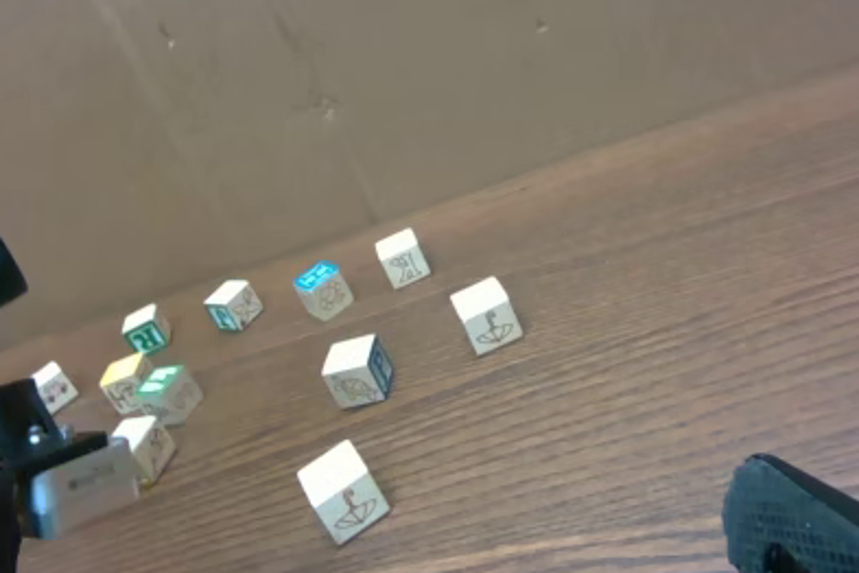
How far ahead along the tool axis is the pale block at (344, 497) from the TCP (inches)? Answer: 7.0
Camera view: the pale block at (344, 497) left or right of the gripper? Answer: left
